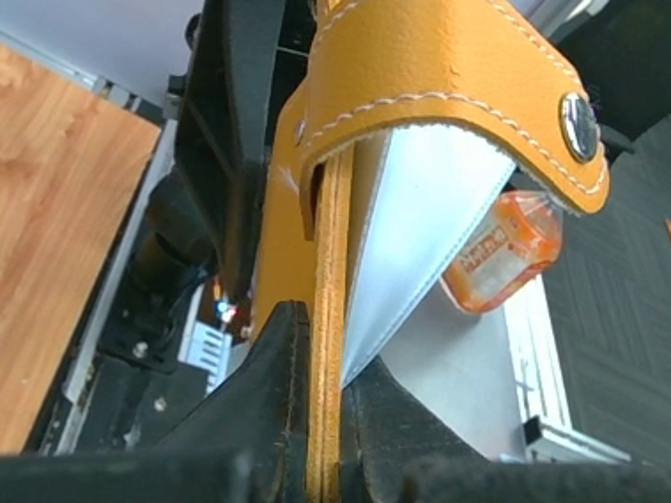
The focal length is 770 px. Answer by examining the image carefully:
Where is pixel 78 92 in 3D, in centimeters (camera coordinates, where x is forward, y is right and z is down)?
(82.7, -28.2, -17.4)

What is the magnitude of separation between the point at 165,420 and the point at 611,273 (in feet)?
9.858

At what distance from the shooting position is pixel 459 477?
0.114ft

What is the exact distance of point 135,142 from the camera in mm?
818

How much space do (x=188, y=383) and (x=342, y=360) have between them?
0.600 meters

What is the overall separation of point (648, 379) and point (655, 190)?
5.582 ft

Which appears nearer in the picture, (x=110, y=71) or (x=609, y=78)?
(x=110, y=71)

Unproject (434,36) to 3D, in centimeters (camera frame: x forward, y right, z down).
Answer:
(10.2, 1.3, -2.9)

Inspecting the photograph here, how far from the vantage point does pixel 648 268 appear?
11.742 feet

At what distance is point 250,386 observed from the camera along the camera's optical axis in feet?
0.329

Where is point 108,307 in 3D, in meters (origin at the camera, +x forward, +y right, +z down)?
(0.681, -0.202, 0.049)

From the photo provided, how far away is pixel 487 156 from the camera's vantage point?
0.102 m

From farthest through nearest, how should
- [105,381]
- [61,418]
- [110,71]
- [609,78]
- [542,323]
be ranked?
1. [609,78]
2. [542,323]
3. [110,71]
4. [105,381]
5. [61,418]

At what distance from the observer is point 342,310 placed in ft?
0.337

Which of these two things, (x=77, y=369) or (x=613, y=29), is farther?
(x=613, y=29)

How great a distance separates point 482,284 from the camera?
37.22 inches

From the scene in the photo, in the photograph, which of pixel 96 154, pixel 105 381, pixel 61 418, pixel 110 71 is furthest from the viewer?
pixel 110 71

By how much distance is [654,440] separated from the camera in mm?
2701

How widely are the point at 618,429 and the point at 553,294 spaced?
1.818ft

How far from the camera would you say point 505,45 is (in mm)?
106

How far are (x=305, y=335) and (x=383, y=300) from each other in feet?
0.069

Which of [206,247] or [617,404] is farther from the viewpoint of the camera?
[617,404]

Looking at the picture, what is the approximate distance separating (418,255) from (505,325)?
3.098 ft
